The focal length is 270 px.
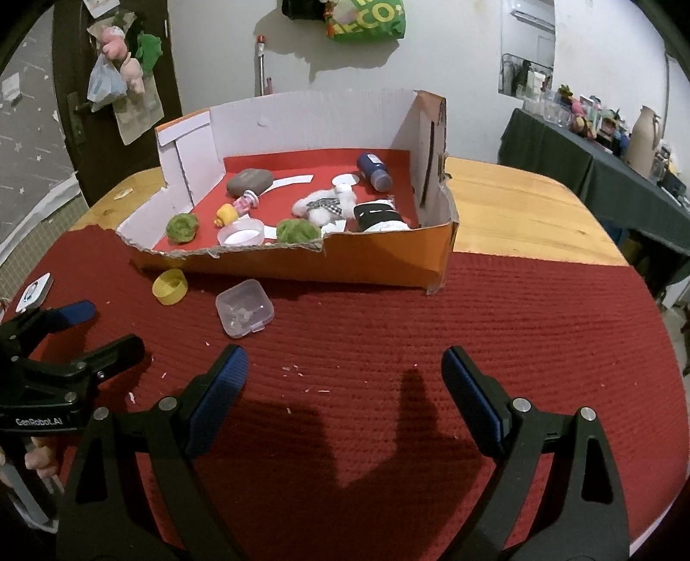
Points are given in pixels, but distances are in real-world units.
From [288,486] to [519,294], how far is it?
0.20m

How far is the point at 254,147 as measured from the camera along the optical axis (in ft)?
1.05

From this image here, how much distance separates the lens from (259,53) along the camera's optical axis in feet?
3.02

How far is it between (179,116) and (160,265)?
1.65 m

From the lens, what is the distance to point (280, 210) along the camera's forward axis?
265mm

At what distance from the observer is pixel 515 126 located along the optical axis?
35.61 inches

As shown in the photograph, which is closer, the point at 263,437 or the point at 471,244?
the point at 263,437

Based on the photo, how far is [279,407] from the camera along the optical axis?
0.412 ft

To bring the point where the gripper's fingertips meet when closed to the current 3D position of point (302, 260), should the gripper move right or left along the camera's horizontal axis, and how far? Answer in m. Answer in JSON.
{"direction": "left", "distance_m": 0.024}

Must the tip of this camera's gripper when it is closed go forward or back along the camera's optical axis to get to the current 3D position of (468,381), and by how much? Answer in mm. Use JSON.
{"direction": "back", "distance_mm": 48}

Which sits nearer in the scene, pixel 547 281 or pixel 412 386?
pixel 412 386

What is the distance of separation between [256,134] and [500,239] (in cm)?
32.0

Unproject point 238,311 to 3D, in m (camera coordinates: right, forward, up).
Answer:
(-0.065, 0.156, -0.023)

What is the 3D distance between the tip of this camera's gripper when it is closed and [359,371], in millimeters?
21

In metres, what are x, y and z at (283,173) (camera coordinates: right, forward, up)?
(-0.078, 0.330, 0.134)

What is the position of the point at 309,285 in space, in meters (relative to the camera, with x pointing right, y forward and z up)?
(-0.023, 0.188, -0.007)

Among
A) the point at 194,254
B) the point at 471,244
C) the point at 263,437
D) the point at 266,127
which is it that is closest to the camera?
the point at 263,437

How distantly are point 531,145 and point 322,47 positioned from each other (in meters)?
1.03

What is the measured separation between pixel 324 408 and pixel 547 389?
134 millimetres

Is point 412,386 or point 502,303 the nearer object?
point 412,386

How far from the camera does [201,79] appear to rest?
106.0 cm

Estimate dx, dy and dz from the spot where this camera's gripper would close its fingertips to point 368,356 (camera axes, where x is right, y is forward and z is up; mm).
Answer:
(13, 17, -10)

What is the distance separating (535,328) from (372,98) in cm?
28.9

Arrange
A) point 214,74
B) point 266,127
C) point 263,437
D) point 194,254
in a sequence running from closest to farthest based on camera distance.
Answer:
point 263,437, point 194,254, point 266,127, point 214,74

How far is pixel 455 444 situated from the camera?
0.343ft

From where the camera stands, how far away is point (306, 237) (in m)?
0.18

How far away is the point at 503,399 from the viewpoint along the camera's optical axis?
6.8 cm
